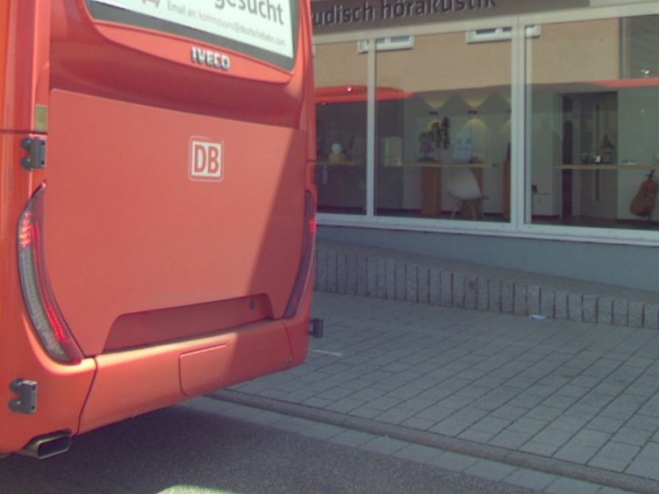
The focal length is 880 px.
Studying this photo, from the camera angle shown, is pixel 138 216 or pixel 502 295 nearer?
pixel 138 216

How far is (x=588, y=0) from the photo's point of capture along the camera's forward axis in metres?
9.31

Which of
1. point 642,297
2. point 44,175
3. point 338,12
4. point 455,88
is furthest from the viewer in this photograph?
point 455,88

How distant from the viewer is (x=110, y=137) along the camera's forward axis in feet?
10.6

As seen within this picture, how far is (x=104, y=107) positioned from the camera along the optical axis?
3195mm

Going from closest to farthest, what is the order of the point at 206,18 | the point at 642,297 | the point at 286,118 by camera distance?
the point at 206,18 → the point at 286,118 → the point at 642,297

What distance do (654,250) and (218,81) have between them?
21.6ft

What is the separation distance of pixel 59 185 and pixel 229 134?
1.08m

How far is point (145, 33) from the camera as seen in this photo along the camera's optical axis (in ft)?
11.1

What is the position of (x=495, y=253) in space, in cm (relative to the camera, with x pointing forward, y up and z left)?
(1016, -4, -180)

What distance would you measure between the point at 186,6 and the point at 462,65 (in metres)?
12.0

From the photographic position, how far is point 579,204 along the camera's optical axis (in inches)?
616

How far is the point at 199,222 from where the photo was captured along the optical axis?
3722mm

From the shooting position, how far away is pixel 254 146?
416 cm

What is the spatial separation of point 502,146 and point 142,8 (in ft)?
39.3

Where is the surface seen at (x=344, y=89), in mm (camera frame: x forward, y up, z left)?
(5017, 878, -79)

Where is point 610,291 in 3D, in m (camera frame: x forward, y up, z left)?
(8.98, -0.39, -2.66)

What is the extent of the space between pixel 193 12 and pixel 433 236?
23.3 ft

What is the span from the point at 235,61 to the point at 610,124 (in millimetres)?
12138

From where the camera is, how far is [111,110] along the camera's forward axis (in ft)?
10.6

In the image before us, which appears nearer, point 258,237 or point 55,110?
point 55,110

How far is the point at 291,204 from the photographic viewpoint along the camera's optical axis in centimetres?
446

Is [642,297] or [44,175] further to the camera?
[642,297]
